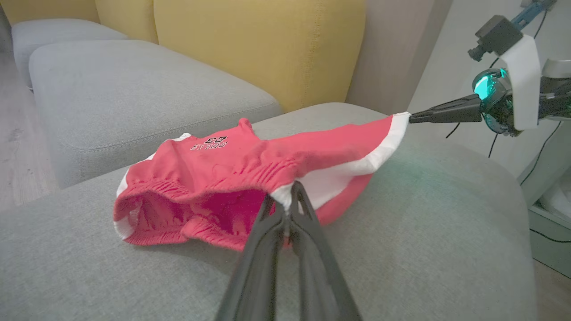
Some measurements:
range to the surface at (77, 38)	107cm
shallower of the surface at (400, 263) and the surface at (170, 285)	the surface at (170, 285)
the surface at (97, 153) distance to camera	38cm
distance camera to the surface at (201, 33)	92cm
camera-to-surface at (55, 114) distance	44cm
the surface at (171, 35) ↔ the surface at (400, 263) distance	138cm
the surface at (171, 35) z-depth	110cm
